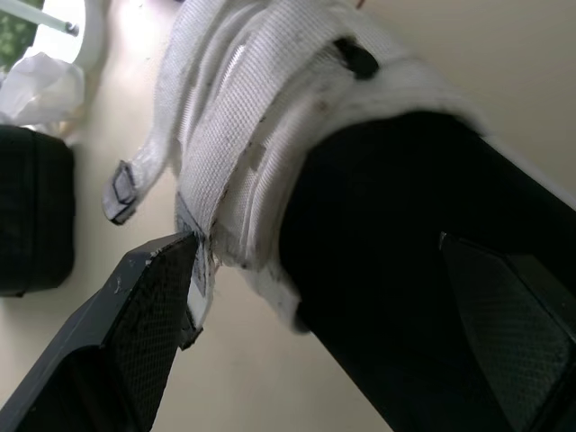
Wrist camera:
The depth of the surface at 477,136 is 0.10 metres.
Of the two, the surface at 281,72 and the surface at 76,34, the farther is the surface at 76,34.
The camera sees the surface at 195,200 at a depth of 0.10 metres.
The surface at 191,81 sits 0.10 metres from the camera.
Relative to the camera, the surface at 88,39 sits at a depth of 0.31 metres.
